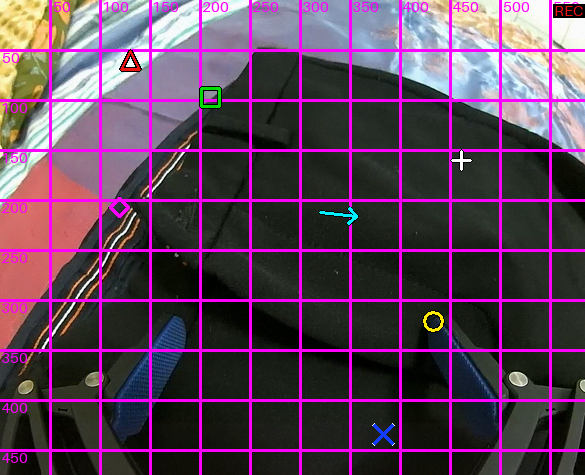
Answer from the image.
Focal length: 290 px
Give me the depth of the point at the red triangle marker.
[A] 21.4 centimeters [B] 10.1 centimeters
[A] 21.4 centimeters
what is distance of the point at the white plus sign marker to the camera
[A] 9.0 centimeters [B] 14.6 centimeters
[B] 14.6 centimeters
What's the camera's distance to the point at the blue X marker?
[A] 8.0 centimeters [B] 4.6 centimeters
[A] 8.0 centimeters
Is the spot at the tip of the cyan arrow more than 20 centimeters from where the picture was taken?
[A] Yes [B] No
[B] No
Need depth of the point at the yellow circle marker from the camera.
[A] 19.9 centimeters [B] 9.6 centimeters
[B] 9.6 centimeters
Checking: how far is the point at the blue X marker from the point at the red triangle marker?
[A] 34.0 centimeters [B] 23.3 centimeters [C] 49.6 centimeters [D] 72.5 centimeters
[A] 34.0 centimeters
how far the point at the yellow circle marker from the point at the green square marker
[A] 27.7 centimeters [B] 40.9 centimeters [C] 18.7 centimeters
[C] 18.7 centimeters
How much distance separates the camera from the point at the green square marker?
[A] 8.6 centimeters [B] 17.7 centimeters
[B] 17.7 centimeters
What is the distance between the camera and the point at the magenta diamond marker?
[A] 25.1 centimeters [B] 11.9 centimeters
[B] 11.9 centimeters
